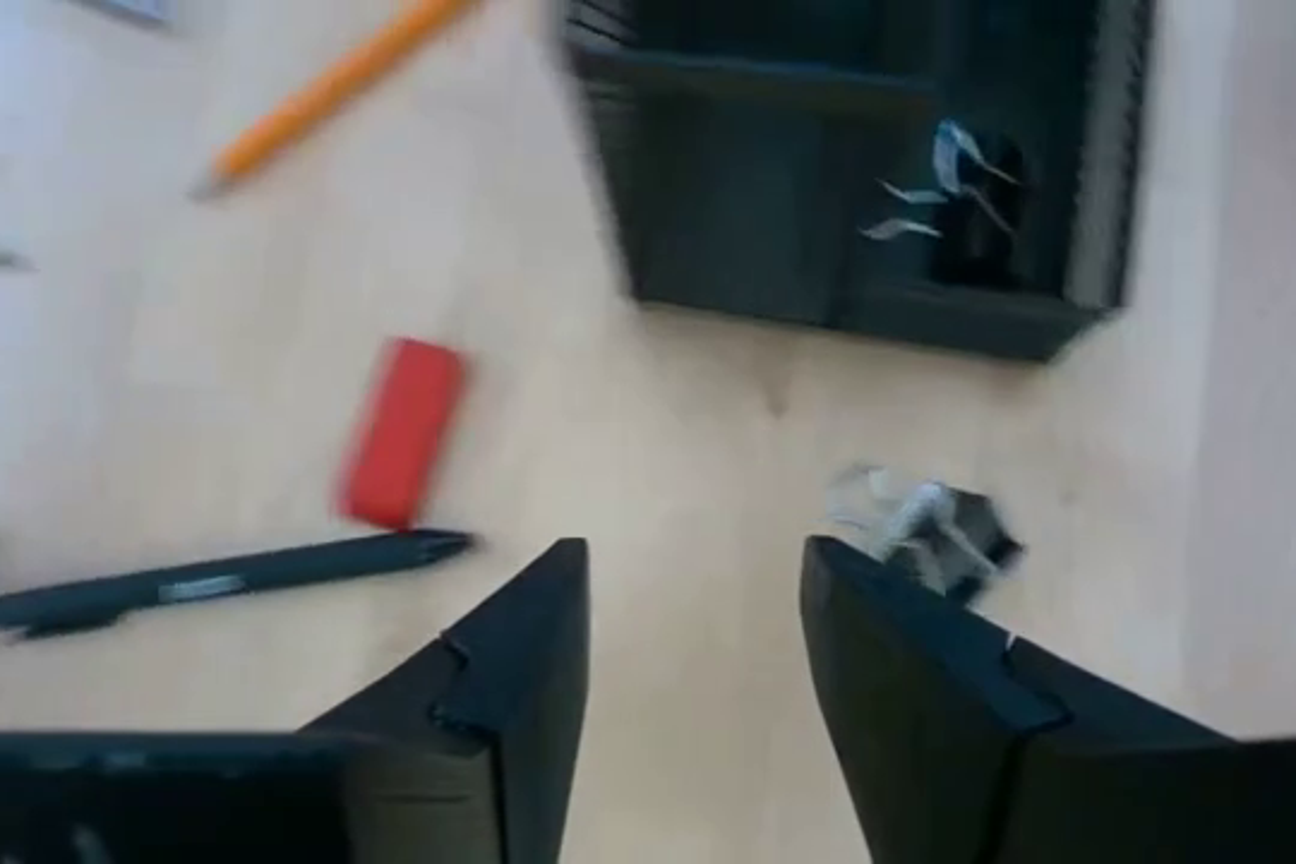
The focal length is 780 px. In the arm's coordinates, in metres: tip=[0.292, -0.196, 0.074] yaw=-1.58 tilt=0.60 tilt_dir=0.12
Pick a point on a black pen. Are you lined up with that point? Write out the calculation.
Black pen: pixel (219, 584)
Going straight down, the gripper lands at: (682, 601)
Error right in the image ≈ -0.120 m
Error up in the image ≈ 0.005 m
Image right, in the arm's axes = (cos(yaw), sin(yaw)) = (cos(-1.58), sin(-1.58)) = (-0.009, -1.000)
Image up, in the arm's axes = (-sin(yaw), cos(yaw)) = (1.000, -0.009)
Move = error right * image right + error up * image up = -0.120 * (-0.009, -1.000) + 0.005 * (1.000, -0.009) = (0.006, 0.120) m
New position = tip + move = (0.292, -0.196) + (0.006, 0.120) = (0.298, -0.076) m
Distance to move = sqrt(0.006^2 + 0.120^2) = 0.120 m
Lined up (within 0.02 m)? 0.120 >= 0.02, so no
